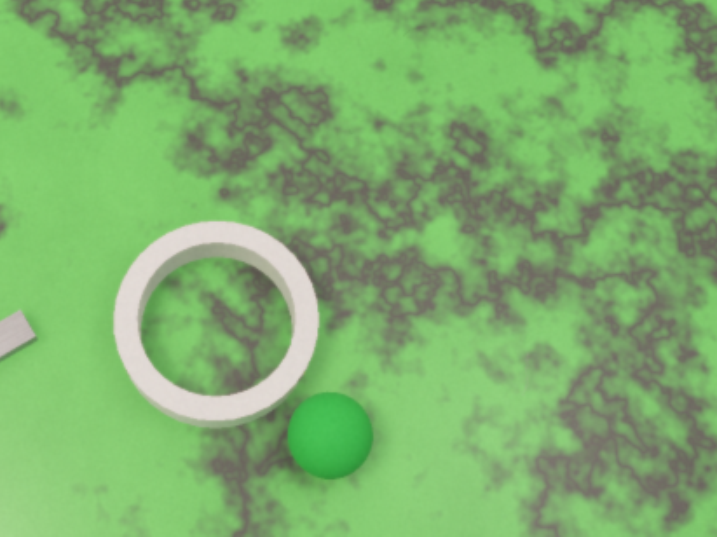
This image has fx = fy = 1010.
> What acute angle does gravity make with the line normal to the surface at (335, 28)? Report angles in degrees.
0
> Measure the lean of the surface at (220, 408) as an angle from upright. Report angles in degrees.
90
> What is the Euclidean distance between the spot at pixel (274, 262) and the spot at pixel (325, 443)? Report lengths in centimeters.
9
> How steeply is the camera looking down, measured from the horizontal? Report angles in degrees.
71
